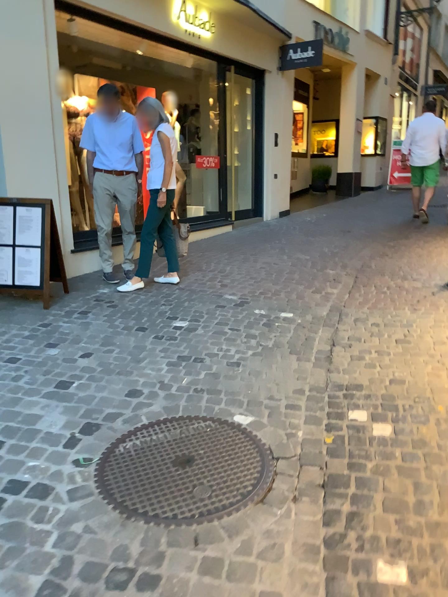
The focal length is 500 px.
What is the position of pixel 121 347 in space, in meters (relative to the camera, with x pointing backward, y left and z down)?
(-3.21, 0.66, 0.36)

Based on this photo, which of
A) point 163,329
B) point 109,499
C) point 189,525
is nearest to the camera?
point 189,525

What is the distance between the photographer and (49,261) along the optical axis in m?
3.98

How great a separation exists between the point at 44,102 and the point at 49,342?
223 cm

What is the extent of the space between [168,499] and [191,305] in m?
2.29

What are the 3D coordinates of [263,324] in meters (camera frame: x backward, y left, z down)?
(-3.66, -0.30, 0.24)

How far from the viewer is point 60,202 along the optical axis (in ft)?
14.2

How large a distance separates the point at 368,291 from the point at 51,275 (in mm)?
2693

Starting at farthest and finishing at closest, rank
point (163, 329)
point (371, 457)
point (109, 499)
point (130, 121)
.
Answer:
point (130, 121) → point (163, 329) → point (371, 457) → point (109, 499)

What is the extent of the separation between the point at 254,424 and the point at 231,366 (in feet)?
2.12

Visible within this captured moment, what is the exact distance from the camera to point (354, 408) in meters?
2.47

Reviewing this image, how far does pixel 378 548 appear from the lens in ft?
5.29

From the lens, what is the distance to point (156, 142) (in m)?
4.45

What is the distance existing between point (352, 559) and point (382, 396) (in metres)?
1.12

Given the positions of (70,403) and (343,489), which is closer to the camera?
(343,489)

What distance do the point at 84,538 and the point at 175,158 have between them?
11.6ft

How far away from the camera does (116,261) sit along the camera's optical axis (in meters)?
4.78

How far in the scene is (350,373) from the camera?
9.37 feet

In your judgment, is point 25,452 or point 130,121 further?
point 130,121

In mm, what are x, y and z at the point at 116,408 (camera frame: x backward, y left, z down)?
(-2512, 538, 588)

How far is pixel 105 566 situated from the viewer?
1561 millimetres

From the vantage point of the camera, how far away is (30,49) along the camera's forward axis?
4145 mm

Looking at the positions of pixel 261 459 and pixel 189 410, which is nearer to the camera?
pixel 261 459
